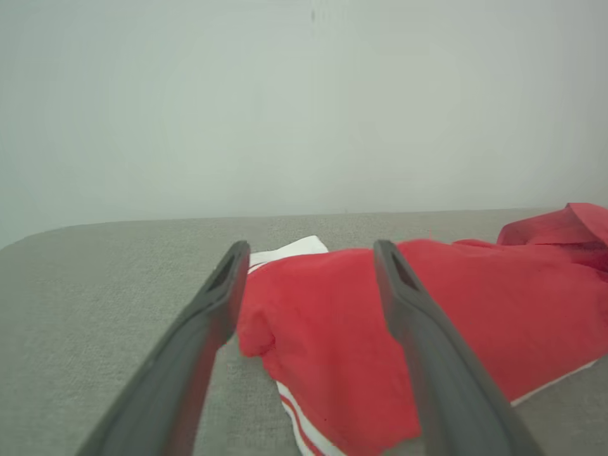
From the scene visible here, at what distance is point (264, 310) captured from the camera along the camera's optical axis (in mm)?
181

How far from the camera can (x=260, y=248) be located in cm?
33.0

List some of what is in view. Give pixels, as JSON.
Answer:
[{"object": "garment", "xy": [459, 316]}]

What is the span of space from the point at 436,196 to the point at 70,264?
0.589m

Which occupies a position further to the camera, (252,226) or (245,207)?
(245,207)

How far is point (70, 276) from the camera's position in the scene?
0.295 m

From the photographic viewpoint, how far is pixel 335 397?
15.5 centimetres

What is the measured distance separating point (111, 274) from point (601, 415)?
39.2cm

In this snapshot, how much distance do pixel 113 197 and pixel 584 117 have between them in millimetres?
885

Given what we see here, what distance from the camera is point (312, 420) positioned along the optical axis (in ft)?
0.496

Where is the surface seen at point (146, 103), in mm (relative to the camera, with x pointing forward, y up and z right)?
(494, 198, -250)

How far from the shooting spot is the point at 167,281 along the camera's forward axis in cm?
27.9

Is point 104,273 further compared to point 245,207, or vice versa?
point 245,207

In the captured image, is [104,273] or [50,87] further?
[50,87]

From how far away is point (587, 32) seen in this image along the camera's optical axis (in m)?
0.493

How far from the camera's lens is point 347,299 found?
0.614 feet

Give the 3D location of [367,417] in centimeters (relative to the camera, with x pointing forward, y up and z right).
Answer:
(15.0, -9.7, 3.2)

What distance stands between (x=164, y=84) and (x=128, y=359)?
0.432 metres
